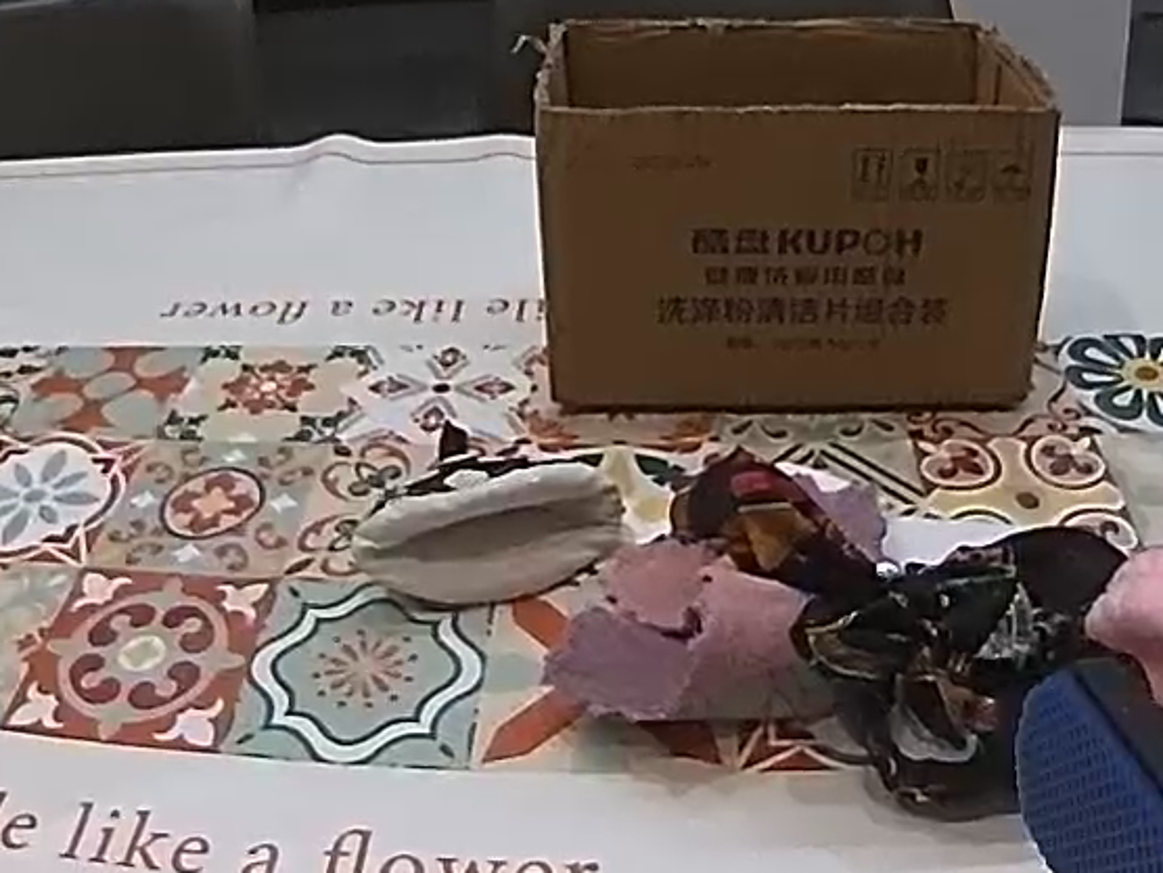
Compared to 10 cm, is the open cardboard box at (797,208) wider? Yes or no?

Yes

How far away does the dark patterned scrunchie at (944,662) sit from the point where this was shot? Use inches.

About 15.2 in.

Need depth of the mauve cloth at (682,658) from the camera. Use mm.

I'd say 419 mm.

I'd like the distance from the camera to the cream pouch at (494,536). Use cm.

Close to 51.2 cm.

